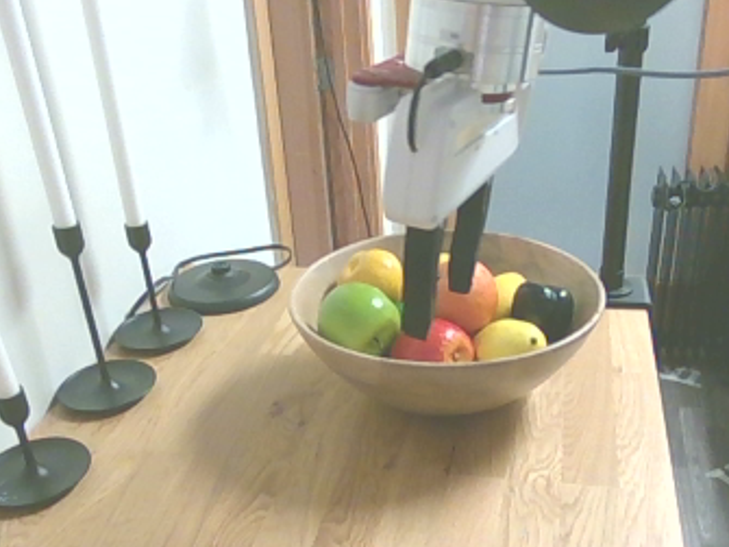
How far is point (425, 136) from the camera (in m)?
0.500
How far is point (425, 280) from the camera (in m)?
0.588
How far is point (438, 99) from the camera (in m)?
0.501
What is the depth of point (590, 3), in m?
0.409
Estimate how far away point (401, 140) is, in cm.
50.6
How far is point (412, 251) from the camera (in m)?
0.578
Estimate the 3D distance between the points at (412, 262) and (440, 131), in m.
0.110
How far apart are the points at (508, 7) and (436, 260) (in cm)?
16.1
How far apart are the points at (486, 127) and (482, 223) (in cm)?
9.6
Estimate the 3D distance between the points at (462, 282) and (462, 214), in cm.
5.6
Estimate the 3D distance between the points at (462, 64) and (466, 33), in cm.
1.8
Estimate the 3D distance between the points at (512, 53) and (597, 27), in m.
0.107
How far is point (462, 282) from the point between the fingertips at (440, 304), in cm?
4.0
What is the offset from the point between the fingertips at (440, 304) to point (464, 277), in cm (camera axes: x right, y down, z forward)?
2.1, -2.2, 2.7
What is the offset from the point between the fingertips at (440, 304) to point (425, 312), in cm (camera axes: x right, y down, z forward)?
-1.5, 0.9, -4.9
